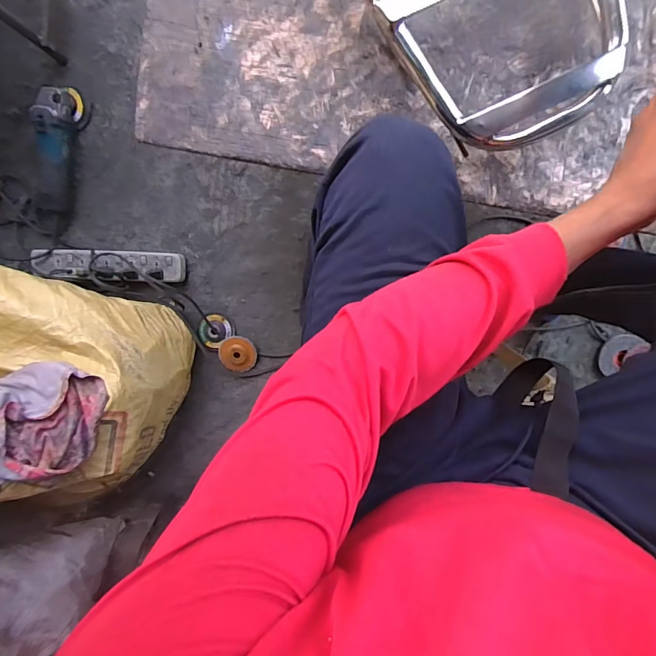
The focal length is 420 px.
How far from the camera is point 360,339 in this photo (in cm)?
30.1

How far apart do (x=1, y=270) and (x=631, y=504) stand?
3.446 ft

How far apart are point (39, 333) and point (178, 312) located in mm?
261

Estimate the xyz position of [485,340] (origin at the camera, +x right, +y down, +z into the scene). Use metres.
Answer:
(0.119, 0.010, 0.315)

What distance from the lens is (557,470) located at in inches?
15.59

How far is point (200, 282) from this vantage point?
95.1 cm

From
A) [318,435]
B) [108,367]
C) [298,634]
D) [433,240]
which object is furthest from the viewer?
[108,367]

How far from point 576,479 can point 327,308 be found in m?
0.291

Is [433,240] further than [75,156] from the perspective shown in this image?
No

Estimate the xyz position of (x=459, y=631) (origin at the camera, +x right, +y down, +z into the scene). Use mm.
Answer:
(57, 132, 183)

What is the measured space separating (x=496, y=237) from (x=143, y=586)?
0.993 feet

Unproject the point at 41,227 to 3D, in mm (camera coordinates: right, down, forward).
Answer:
(-674, -236, 987)

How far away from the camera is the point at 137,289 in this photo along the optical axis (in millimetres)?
956

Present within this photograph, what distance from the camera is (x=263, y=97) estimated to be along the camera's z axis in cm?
48.4

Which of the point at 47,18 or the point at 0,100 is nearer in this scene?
the point at 47,18

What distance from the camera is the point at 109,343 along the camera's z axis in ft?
2.599

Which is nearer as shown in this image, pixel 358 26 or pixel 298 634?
pixel 298 634

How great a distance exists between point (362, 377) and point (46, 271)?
0.940 m

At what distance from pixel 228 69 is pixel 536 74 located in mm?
345

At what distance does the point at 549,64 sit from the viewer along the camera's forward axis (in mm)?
459

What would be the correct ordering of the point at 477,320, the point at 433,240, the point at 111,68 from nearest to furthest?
the point at 477,320
the point at 433,240
the point at 111,68

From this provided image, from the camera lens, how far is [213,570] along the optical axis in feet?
0.603

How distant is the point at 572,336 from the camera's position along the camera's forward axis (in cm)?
88.9
